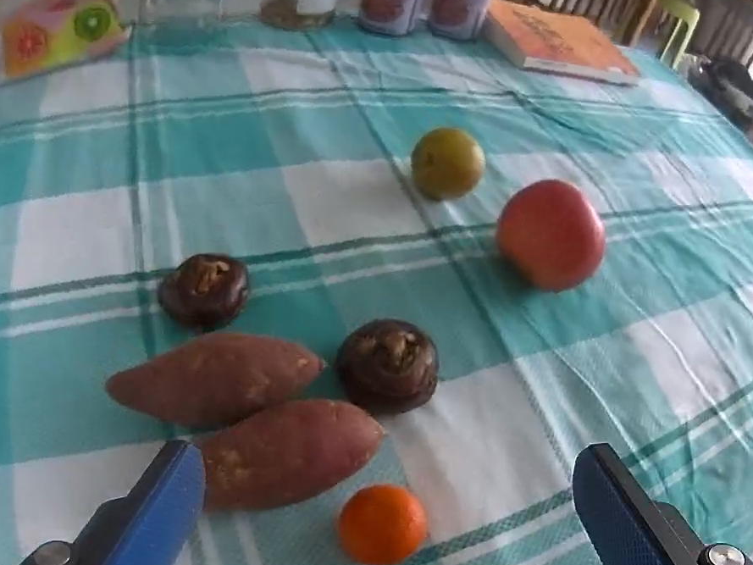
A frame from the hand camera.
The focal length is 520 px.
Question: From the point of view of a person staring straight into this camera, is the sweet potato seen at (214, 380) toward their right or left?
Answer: Right

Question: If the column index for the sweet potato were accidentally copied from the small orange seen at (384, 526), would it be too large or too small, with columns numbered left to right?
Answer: Too large

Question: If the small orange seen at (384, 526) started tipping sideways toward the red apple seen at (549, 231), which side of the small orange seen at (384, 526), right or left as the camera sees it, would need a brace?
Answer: Right

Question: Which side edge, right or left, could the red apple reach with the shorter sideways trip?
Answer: Right

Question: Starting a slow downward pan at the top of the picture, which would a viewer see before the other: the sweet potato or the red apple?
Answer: The red apple

